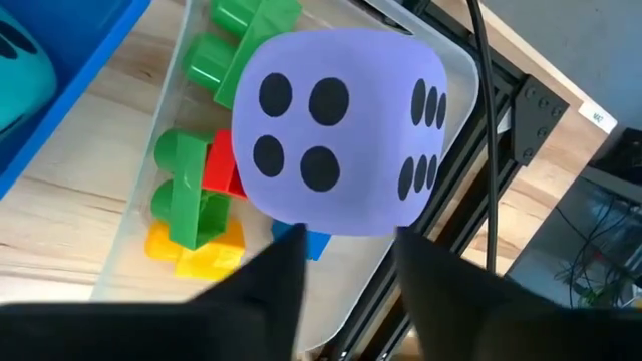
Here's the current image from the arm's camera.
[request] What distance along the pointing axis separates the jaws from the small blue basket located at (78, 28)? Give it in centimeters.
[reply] 8.3 cm from the fingertips.
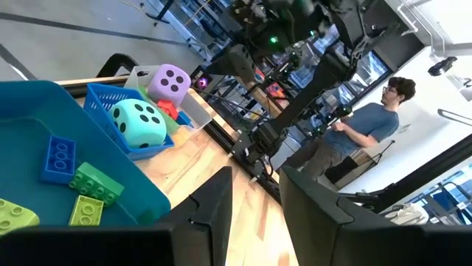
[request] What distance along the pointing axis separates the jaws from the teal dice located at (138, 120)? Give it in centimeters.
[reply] 28.4 cm from the fingertips.
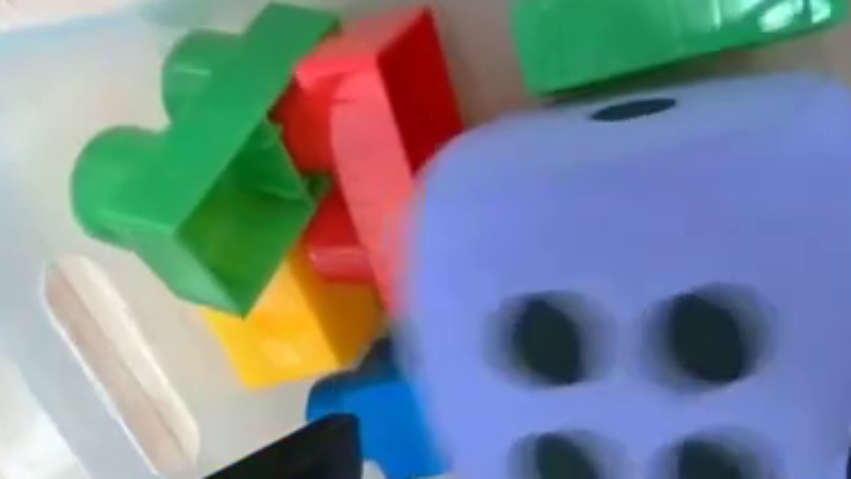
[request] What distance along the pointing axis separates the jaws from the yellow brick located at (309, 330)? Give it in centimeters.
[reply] 6.0 cm from the fingertips.
